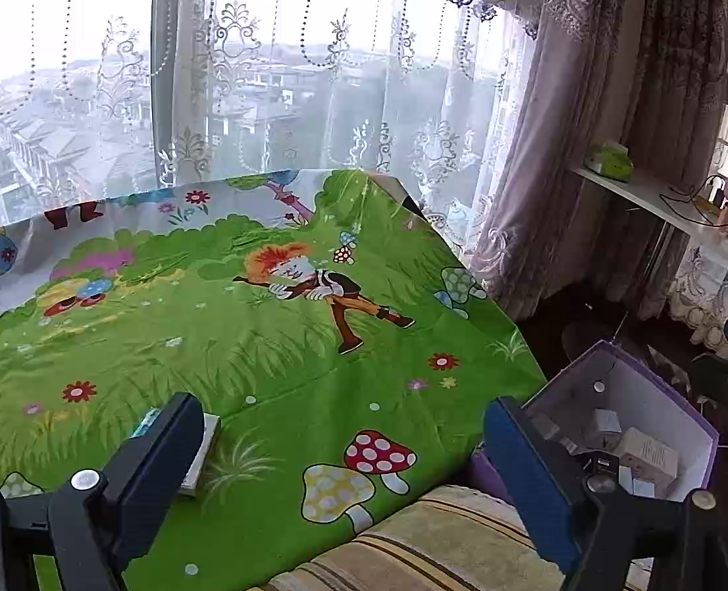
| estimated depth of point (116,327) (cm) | 42.6 |
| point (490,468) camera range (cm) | 32.9 |
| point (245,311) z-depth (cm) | 48.6 |
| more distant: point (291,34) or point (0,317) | point (291,34) |
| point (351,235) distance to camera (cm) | 62.8 |
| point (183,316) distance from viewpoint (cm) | 46.4 |
